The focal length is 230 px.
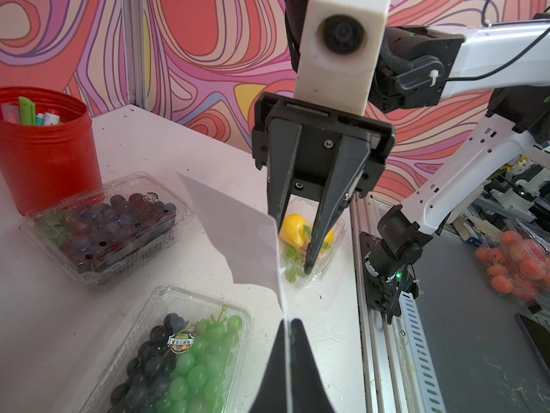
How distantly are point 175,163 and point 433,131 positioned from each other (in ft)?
2.255

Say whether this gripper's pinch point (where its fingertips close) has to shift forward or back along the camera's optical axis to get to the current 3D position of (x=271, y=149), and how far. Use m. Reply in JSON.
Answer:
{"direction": "forward", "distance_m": 0.047}

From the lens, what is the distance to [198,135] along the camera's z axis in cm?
69.1

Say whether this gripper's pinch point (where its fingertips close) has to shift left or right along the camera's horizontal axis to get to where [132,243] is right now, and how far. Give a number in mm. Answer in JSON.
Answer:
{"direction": "left", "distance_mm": 193}

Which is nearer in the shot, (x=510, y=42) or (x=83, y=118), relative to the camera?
(x=510, y=42)

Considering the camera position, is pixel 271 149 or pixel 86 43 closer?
pixel 271 149

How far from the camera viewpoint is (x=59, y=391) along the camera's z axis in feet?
0.829

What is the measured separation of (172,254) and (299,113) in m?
0.335

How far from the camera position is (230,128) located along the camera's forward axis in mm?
746

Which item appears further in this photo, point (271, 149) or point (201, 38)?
point (201, 38)

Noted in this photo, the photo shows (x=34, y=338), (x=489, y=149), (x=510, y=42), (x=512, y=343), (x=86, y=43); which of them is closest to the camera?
(x=510, y=42)

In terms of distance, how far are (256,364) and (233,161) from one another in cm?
46.6

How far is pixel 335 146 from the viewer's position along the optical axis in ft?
0.492

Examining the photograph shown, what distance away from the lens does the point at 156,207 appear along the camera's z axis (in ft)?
1.215

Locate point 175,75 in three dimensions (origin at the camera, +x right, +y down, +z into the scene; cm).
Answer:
(-29.3, -36.4, 69.9)

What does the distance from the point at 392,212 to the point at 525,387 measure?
380 mm

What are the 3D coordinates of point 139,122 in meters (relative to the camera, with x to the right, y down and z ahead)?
(-0.369, -0.216, 0.652)

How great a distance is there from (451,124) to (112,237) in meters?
0.780

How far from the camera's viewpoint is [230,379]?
0.255 metres

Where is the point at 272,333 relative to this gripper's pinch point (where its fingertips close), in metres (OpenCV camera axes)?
(-0.009, 0.129, 0.254)

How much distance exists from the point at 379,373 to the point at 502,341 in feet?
1.105

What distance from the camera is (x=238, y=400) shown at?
28.1 centimetres

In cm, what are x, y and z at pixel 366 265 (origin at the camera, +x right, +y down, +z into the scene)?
(20.1, 11.9, 49.1)

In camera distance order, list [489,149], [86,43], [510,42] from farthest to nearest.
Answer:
1. [86,43]
2. [489,149]
3. [510,42]

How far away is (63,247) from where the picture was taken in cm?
29.8

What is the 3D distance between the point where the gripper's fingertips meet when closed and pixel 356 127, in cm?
12.1

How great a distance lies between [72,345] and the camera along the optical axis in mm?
281
